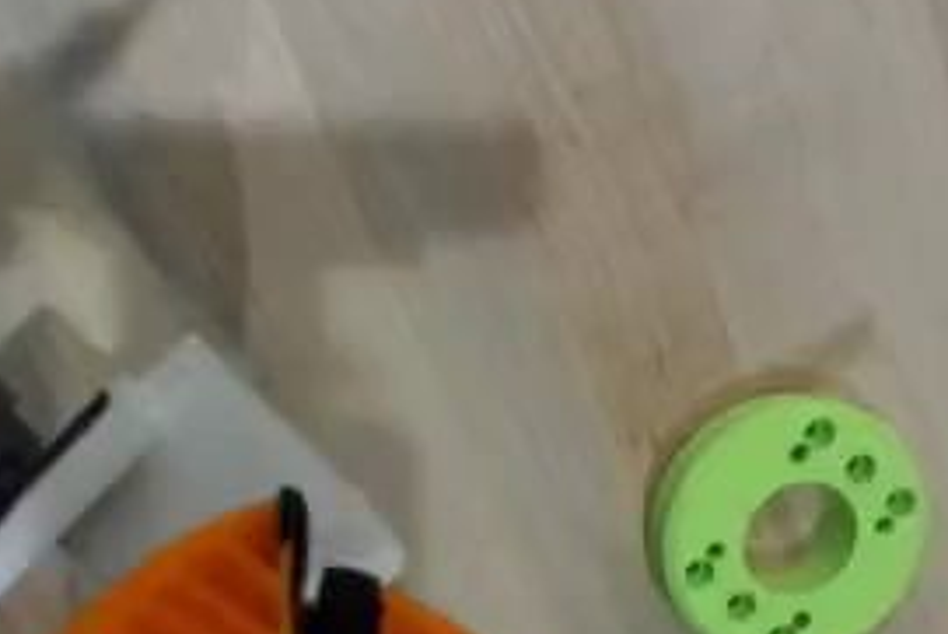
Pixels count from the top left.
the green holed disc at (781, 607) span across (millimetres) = 86
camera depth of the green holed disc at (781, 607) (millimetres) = 414
